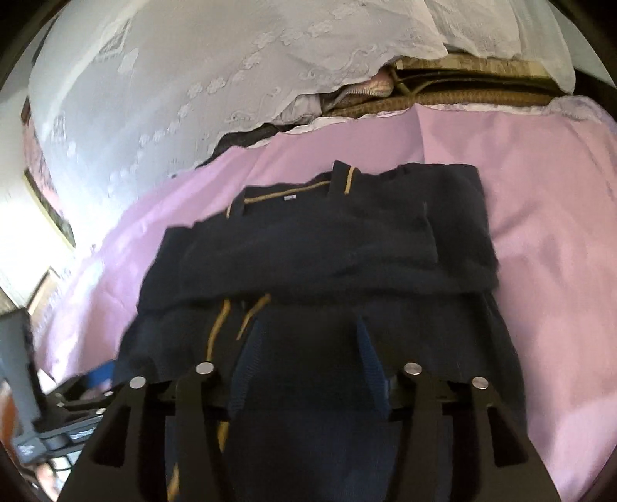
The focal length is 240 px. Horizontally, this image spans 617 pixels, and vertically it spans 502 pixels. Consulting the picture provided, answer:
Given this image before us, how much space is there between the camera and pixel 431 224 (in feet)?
0.50

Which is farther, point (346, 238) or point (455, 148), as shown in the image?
point (455, 148)

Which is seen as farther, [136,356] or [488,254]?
[136,356]

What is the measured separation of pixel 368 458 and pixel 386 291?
0.09 meters

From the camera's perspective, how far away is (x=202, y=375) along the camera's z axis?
0.07 m

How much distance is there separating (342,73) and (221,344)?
0.50 m

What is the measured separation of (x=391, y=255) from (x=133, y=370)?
8.97 inches

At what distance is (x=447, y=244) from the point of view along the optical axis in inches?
5.31

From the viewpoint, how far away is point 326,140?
30.9 centimetres

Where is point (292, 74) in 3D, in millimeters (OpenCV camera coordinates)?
(-39, -393, 388)

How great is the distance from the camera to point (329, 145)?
298 millimetres

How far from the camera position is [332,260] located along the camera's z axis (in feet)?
0.52

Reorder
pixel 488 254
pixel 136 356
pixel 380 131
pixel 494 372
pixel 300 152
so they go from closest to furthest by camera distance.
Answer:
pixel 494 372, pixel 488 254, pixel 136 356, pixel 380 131, pixel 300 152

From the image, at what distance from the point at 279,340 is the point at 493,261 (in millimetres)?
136

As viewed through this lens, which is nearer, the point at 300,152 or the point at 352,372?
the point at 352,372

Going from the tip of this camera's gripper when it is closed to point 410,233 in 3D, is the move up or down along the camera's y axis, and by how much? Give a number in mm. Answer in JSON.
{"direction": "up", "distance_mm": 56}

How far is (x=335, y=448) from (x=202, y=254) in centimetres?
20.7

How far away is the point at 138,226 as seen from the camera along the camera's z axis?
38.7cm

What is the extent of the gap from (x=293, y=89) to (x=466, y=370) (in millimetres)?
545

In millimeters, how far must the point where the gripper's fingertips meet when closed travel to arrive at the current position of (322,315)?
9

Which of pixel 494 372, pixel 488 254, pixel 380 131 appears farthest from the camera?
pixel 380 131

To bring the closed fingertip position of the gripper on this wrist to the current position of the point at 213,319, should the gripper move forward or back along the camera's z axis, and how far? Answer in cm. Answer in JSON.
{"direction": "forward", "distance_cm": 2.9}

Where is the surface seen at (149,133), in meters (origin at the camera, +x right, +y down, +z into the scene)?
(-0.463, -0.370, 0.495)

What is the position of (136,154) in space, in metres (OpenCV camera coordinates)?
(-0.542, -0.333, 0.537)

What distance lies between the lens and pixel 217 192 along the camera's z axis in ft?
1.16

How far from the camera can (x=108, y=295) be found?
271 millimetres

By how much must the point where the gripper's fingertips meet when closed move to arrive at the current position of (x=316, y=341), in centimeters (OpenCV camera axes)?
(0.2, 0.6, -0.8)
